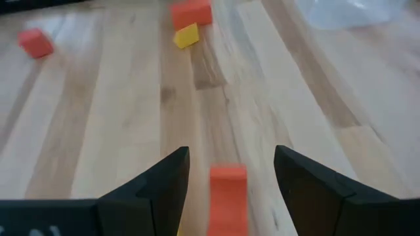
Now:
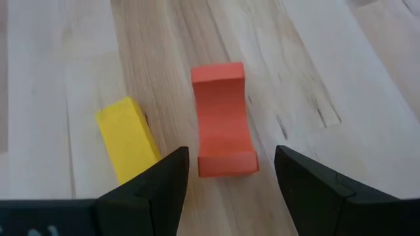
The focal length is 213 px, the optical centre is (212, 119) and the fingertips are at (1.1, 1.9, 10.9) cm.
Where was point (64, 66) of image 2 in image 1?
[121, 147]
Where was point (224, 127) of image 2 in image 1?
[229, 213]
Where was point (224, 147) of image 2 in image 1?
[227, 231]
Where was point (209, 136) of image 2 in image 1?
[217, 220]
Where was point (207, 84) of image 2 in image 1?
[220, 180]
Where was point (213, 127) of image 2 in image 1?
[221, 213]
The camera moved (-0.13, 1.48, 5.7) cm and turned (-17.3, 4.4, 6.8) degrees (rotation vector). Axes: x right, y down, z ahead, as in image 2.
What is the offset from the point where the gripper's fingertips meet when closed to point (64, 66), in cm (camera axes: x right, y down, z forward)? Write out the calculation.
Match in image 1: (121, 147)
Lens distortion: small
Without the rotation = (121, 147) rotated by (17.3, -4.4, -6.8) degrees = (101, 94)
Shift in x = 101 - 64 = 37 px
Pixels from centre = 101 - 212 = -111 px
Depth = (focal length × move right - pixels from centre × move ahead) / shift = (213 × (-0.13) - (-111) × 5.7) / 37 = (-27.69 - (-632.7)) / 37 = 605.01 / 37 = 16.4 cm
Right of the camera = (x - centre x) × depth / focal length = (64 - 212) × 16.4 / 213 = -11.4 cm
Down from the camera = (y - centre y) × depth / focal length = (66 - 119) × 16.4 / 213 = -4.1 cm
Offset = (right, down, depth) - fingertips = (-11.4, -4.1, 16.4) - (1.1, 1.9, 10.9) = (-12.5, -6.0, 5.5) cm
Between the fingers? no
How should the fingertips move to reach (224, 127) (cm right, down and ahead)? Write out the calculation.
Match in image 1: (229, 213)
Lens distortion: small
Without the rotation = (229, 213) rotated by (17.3, -4.4, -6.8) degrees = (218, 142)
Shift in y = 142 - 127 = 15 px
Pixels from centre = 142 - 119 = 23 px
Depth = (focal length × move down - pixels from centre × move ahead) / shift = (213 × 1.48 - 23 × 5.7) / 15 = (315.24 - 131.1) / 15 = 184.14 / 15 = 12.3 cm
Right of the camera = (x - centre x) × depth / focal length = (224 - 212) × 12.3 / 213 = 0.7 cm
Down from the camera = (y - centre y) × depth / focal length = (127 - 119) × 12.3 / 213 = 0.5 cm
Offset = (right, down, depth) - fingertips = (0.7, 0.5, 12.3) - (1.1, 1.9, 10.9) = (-0.4, -1.4, 1.4) cm
Between the fingers? no
